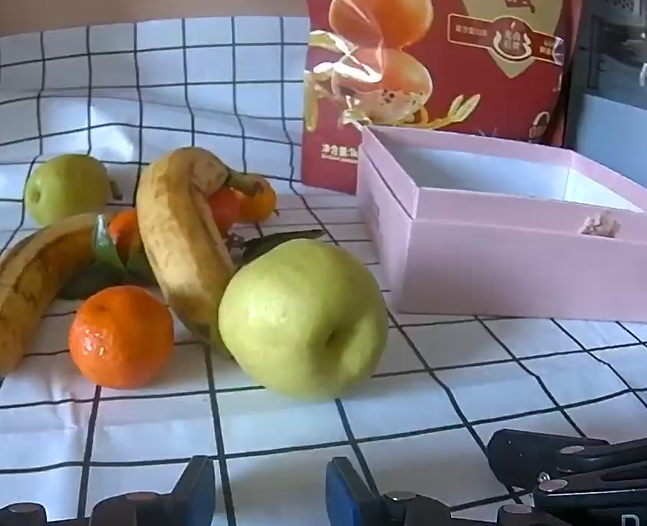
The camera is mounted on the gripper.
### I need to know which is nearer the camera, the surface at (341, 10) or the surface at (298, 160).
the surface at (341, 10)

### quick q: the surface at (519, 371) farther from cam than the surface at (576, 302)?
no

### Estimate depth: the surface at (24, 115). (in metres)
0.418 meters

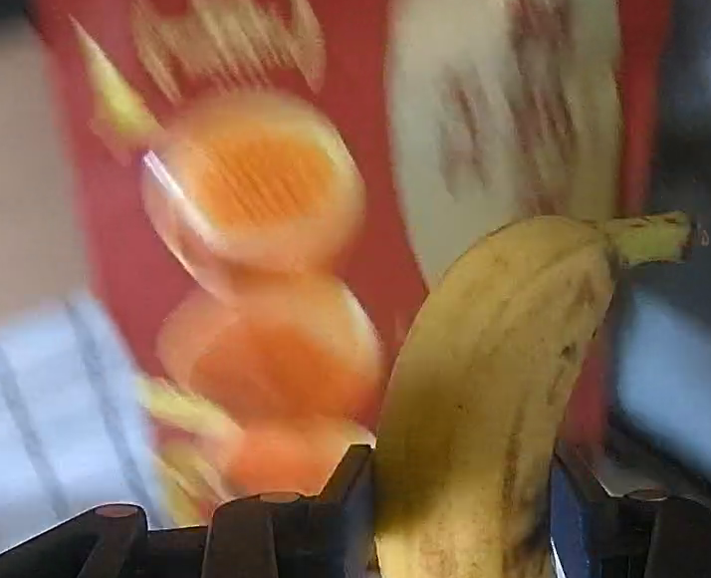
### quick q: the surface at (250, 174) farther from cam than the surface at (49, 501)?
no

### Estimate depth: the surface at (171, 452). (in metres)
0.342 meters

